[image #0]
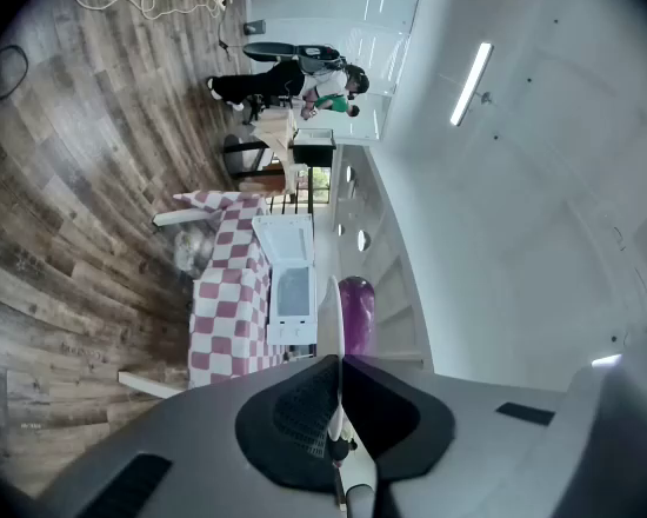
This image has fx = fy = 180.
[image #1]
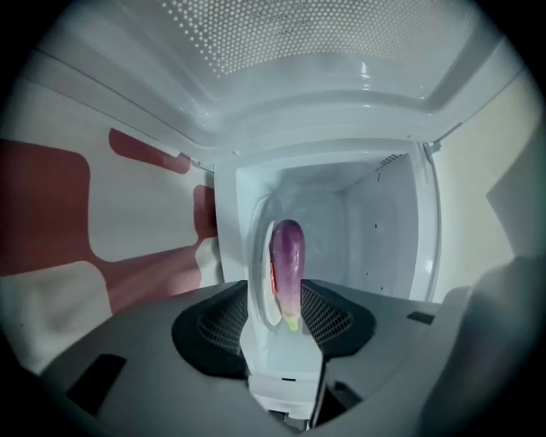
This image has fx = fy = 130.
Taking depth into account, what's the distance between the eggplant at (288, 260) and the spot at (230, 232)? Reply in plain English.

I get 0.08 meters.

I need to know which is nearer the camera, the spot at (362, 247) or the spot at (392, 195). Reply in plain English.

The spot at (392, 195) is closest.

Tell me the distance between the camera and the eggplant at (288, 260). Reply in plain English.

Somewhere near 0.15 meters.

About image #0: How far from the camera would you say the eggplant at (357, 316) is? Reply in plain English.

Somewhere near 0.13 meters.

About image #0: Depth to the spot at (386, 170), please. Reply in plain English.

Maybe 3.08 meters.

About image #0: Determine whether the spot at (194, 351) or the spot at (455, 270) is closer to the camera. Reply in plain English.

It looks like the spot at (194, 351) is nearer.

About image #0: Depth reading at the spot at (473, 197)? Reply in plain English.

It's roughly 2.45 meters from the lens.

